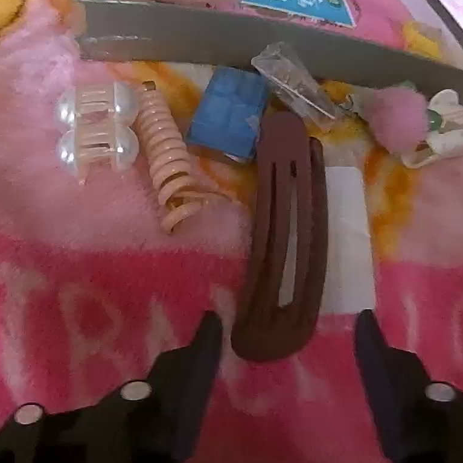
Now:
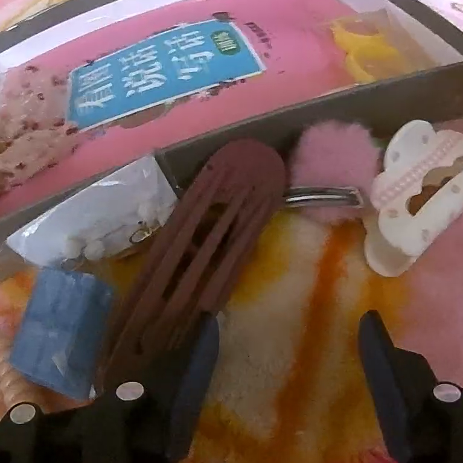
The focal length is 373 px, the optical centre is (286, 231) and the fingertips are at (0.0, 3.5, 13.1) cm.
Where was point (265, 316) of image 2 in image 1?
[343, 152]
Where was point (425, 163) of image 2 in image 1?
[448, 115]
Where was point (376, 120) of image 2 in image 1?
[423, 85]
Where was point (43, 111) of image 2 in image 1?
out of view
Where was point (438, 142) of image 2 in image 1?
[457, 110]
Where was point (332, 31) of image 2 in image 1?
[403, 26]
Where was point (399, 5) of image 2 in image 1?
[451, 30]
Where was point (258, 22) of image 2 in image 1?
out of view
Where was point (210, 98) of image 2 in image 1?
[319, 25]
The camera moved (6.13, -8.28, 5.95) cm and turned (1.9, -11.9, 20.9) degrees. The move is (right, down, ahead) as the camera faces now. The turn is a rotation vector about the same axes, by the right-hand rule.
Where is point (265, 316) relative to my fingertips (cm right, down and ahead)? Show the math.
Match in image 1: (343, 152)
Lens distortion: small
With the camera's turn undone = (343, 152) rotated by (-1.9, 11.9, -20.9) degrees = (392, 131)
Parallax in y = 131 - 316 = -185 px
Pixels from centre = 131 - 231 = -100 px
Depth = (focal length * move down - pixels from centre * move ahead) / parallax = (373 * (-8.28) - (-100) * 5.95) / (-185) = (-3088.44 - (-595)) / (-185) = -2493.44 / (-185) = 13.5 cm
Right of the camera = (x - centre x) * depth / focal length = (265 - 286) * 13.5 / 373 = -0.8 cm
Down from the camera = (y - centre y) * depth / focal length = (316 - 231) * 13.5 / 373 = 3.1 cm
From the fingertips = (right, down, depth) - fingertips = (-0.8, 3.1, 13.5) - (0.0, 3.5, 13.1) = (-0.8, -0.4, 0.4) cm
Would closing now pinch that exact spot? maybe
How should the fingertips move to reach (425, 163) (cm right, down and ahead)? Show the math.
Match in image 1: (448, 115)
Lens distortion: too large to triangulate
Estimated depth ≈ 13.6 cm
Right of the camera ≈ 5.4 cm
Down from the camera ≈ -2.7 cm
From the fingertips = (right, down, depth) - fingertips = (5.4, -2.7, 13.6) - (0.0, 3.5, 13.1) = (5.4, -6.2, 0.5) cm
Would closing now pinch that exact spot? no
